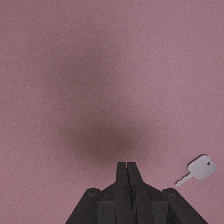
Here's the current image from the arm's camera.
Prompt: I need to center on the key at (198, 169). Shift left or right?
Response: The key at (198, 169)? right.

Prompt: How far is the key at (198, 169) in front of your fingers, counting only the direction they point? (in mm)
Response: 56mm or so.

